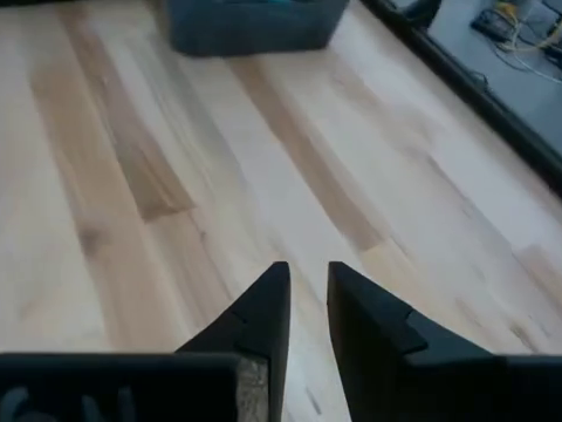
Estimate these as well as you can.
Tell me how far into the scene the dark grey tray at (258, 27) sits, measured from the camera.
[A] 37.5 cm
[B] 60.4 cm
A
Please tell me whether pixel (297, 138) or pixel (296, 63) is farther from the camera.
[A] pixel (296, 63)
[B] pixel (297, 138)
A
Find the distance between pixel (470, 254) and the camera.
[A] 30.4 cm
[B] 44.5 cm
A
